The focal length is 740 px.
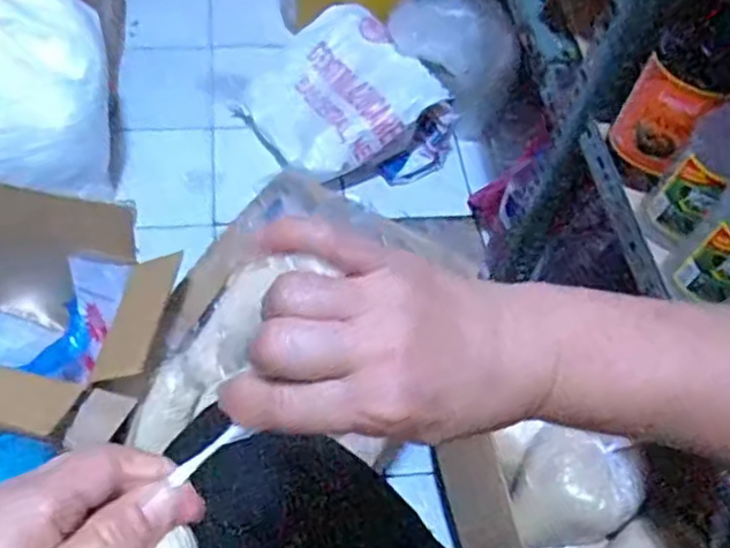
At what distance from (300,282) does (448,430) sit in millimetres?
78

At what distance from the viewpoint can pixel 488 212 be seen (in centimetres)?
107.5

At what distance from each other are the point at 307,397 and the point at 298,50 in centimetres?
102.5

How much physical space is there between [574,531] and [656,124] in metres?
0.393

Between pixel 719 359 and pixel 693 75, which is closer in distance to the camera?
pixel 719 359

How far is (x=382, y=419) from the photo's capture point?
262 mm

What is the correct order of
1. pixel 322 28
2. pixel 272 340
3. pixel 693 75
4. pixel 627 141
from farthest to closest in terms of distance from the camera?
pixel 322 28
pixel 627 141
pixel 693 75
pixel 272 340

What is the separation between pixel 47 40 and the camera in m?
0.883

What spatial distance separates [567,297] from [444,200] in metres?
0.892

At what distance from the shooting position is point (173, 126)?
1201 millimetres

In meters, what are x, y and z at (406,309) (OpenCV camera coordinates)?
(0.015, 0.013, 0.271)

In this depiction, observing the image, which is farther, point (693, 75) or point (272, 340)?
point (693, 75)

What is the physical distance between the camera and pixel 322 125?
1.100 m

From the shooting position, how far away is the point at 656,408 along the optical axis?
0.288 m

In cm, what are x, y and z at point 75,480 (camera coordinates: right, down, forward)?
(-10.5, 7.5, 26.2)

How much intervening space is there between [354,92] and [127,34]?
1.575 ft

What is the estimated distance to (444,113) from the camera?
111.0cm

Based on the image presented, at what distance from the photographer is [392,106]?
3.491ft

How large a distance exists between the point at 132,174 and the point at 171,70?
26.0 centimetres

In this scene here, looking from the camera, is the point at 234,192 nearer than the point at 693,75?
No

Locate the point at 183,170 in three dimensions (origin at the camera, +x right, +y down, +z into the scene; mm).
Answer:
(-278, -159, 1128)

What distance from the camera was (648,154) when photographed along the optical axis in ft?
2.125

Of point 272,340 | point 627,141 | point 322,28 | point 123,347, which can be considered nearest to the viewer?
point 272,340
